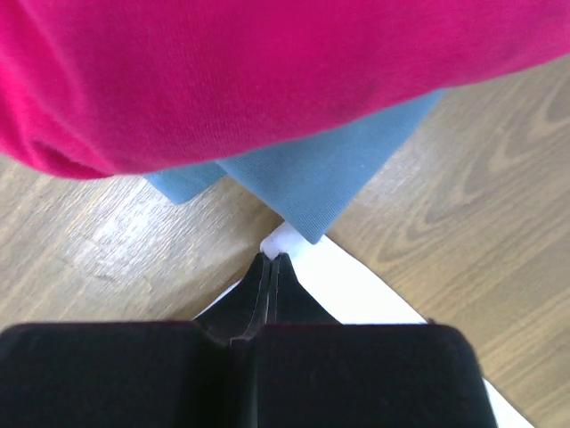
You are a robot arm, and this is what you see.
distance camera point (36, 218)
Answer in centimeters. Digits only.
15

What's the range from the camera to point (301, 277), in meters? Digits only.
0.17

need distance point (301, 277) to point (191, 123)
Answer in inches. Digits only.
4

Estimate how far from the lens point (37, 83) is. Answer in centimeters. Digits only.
6

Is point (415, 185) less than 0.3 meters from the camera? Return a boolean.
true

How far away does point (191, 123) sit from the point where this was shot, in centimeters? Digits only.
7

